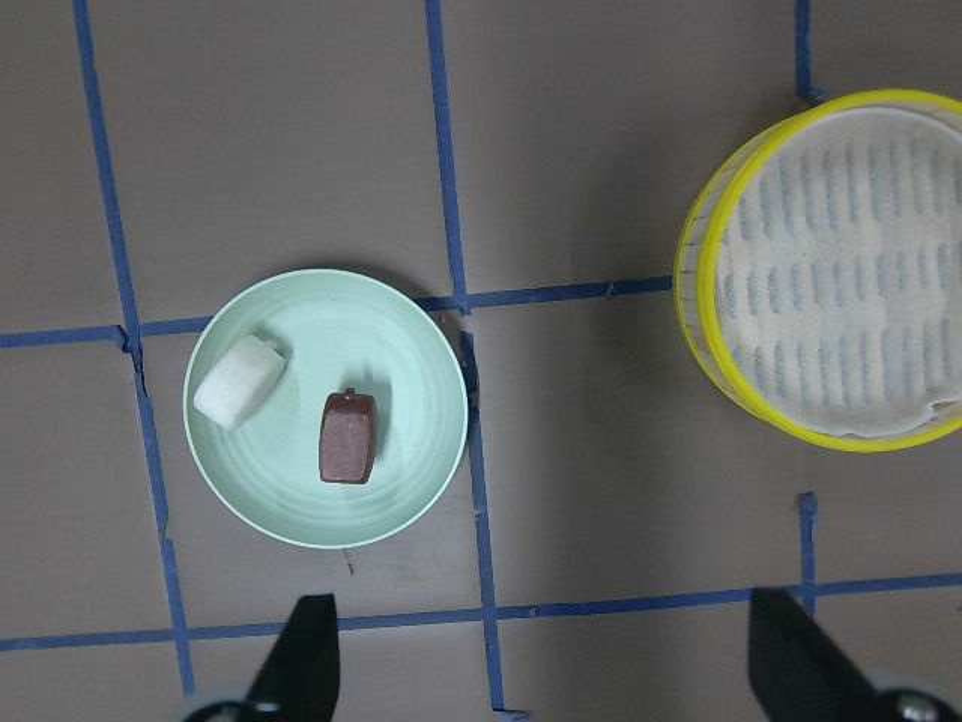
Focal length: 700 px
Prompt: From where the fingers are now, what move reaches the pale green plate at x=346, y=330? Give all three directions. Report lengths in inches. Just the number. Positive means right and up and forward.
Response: (-4.5, 1.7, 13.6)

